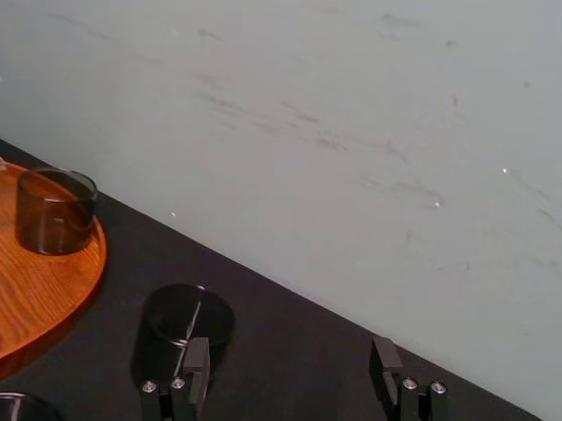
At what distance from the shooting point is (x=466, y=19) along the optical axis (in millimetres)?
340

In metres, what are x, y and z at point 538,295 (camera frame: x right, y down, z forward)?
(0.245, 0.081, 0.378)

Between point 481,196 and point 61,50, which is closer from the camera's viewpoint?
point 481,196

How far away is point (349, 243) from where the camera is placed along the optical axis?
428 millimetres

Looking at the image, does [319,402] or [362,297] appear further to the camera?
[362,297]

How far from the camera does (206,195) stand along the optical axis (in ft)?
1.546

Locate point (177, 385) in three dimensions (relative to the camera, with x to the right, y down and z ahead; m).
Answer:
(-0.039, 0.066, 0.147)

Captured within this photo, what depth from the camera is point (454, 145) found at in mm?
369

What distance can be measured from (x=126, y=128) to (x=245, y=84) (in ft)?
0.537

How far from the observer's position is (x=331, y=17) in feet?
1.232

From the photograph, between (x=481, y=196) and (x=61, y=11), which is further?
(x=61, y=11)

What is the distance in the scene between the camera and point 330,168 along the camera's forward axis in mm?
414

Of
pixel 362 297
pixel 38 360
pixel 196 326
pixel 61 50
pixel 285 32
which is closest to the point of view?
pixel 38 360

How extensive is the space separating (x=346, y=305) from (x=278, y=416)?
6.95 inches

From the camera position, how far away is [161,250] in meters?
0.438

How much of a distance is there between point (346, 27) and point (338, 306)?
287 mm

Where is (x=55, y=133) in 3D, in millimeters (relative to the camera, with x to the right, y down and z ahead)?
(-295, -101, 524)

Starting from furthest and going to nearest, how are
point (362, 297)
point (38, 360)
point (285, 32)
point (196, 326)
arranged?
point (362, 297)
point (285, 32)
point (196, 326)
point (38, 360)

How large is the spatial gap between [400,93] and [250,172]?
17.3 cm

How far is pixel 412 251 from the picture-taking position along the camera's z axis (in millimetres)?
408

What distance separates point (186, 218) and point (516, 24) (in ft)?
1.245

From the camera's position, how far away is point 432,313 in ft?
1.369

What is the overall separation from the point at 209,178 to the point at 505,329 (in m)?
0.351
